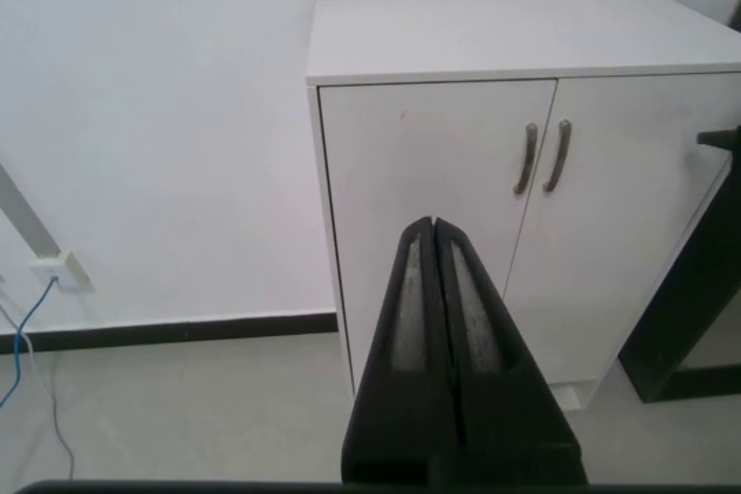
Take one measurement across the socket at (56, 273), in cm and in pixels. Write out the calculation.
Real span ≈ 8.6 cm
Edge pixels: (39, 279), (80, 267)
Apparent span = √((80 - 39)² + (279 - 267)²) = 43 px
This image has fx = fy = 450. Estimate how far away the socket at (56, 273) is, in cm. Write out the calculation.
Depth = focal length · real span / apparent span = 450 · 8.6 / 43 = 90.0 cm
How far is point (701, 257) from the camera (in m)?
0.78
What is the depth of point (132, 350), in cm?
108.2
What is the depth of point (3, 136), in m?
0.71
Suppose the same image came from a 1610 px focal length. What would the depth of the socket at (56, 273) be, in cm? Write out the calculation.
Depth = focal length · real span / apparent span = 1610 · 8.6 / 43 = 322.0 cm
